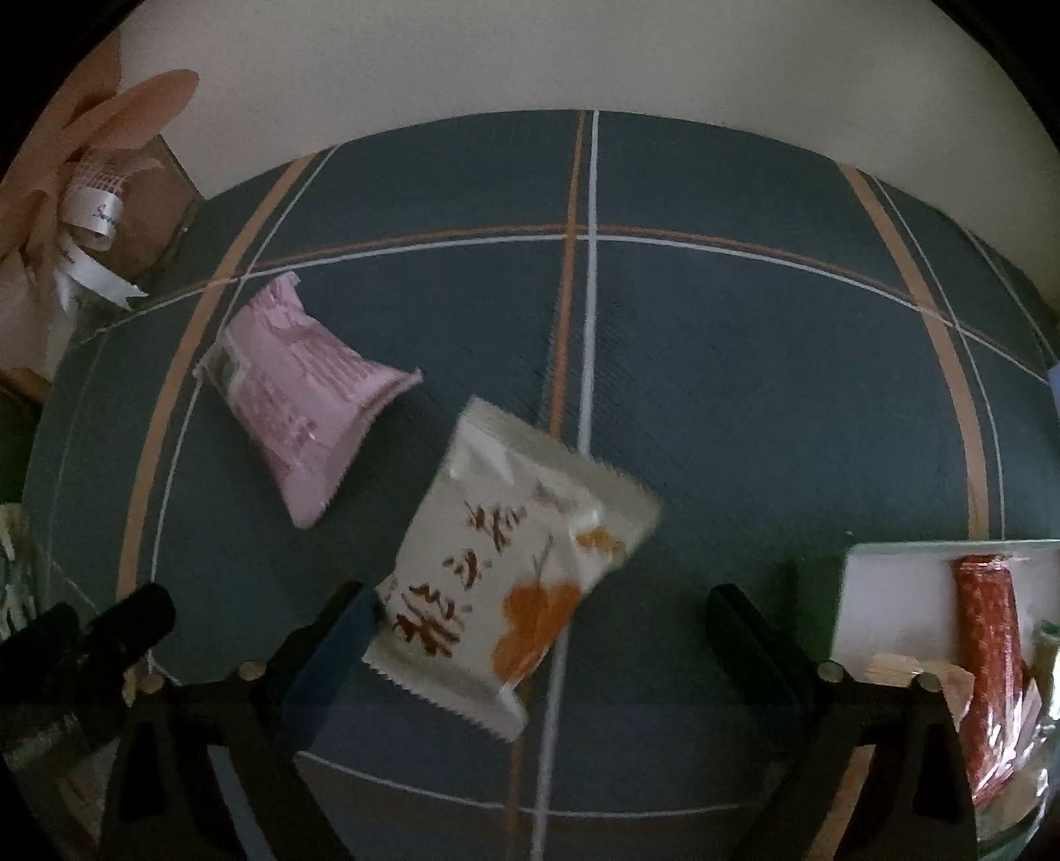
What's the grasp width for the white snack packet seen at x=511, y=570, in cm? 5.2
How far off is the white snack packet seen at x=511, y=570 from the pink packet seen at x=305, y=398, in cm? 8.1
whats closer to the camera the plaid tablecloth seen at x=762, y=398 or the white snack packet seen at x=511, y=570 white snack packet
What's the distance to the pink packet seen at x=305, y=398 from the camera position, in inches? 4.3
